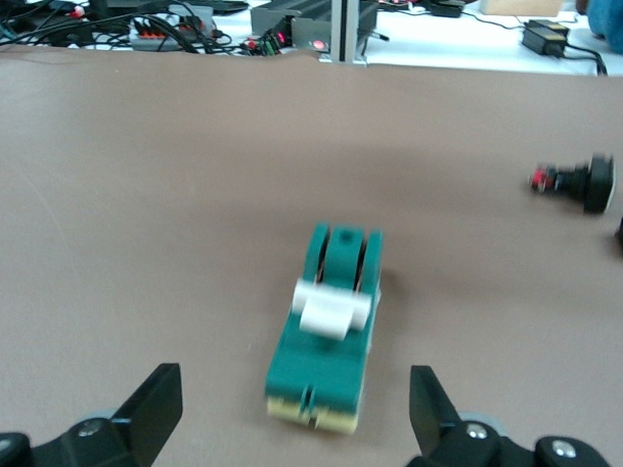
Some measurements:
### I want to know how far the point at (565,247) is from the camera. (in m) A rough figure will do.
0.30 metres

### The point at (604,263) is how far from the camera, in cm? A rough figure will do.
28 centimetres

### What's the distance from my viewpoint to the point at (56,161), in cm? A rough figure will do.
40 centimetres

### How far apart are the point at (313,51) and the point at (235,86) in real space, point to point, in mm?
233 millimetres

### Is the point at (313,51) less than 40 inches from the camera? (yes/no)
yes

